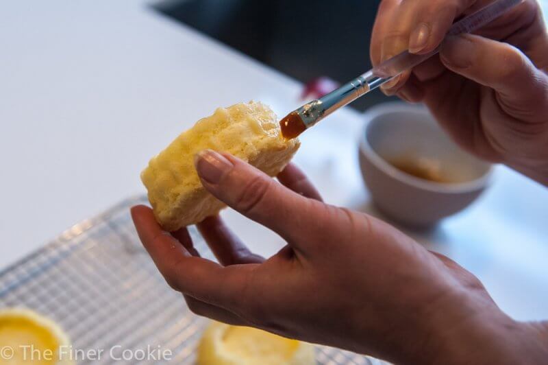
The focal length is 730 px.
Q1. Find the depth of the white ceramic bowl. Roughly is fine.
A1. 21 inches

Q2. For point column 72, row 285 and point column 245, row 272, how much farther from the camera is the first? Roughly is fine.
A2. 5 inches

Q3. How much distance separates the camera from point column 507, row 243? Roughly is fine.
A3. 20 inches

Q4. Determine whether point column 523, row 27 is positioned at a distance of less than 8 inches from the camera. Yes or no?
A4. no

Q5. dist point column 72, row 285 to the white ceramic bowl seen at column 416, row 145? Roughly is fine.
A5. 11 inches

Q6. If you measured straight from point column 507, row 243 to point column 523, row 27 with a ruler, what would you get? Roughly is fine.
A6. 7 inches

